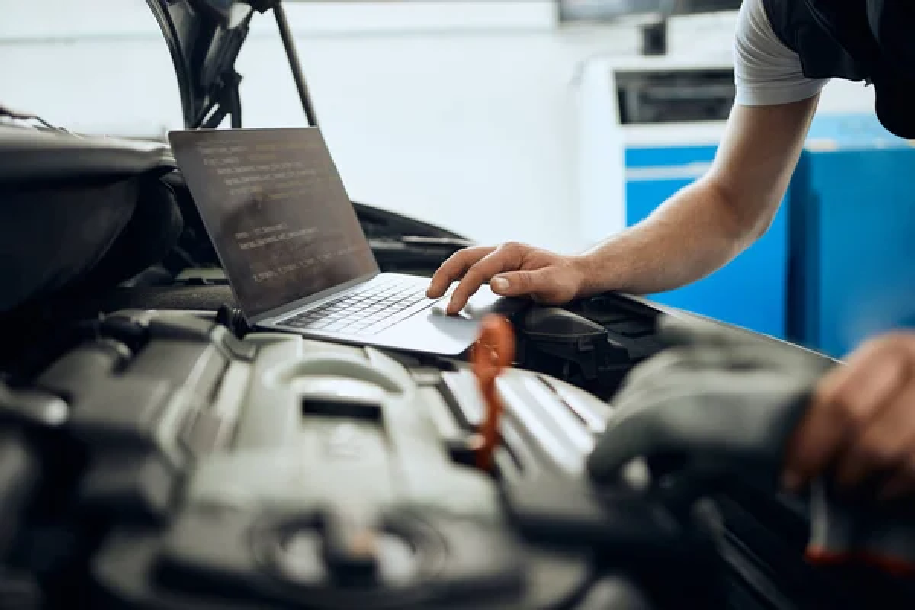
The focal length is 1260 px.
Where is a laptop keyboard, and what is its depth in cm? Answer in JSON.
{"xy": [366, 308], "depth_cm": 112.7}
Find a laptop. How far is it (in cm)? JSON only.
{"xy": [308, 246], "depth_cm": 118.7}
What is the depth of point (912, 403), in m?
0.733
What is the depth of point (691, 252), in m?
1.466
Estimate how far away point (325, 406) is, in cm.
84.5
